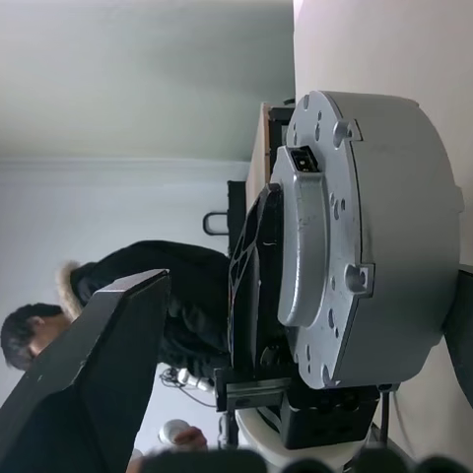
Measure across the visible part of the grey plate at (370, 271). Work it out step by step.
Actual span ≈ 7.4 cm
Opposite edges: (363, 94), (376, 384)
Apparent span = √((376 - 363)² + (384 - 94)²) = 290 px
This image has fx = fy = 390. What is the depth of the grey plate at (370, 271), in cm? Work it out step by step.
Depth = focal length × actual span / apparent span = 390 × 7.4 / 290 = 10.0 cm
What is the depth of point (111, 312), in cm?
7.0
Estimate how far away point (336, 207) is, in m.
0.091
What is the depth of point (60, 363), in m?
0.061
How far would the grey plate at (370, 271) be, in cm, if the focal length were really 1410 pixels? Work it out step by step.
Depth = focal length × actual span / apparent span = 1410 × 7.4 / 290 = 36.0 cm
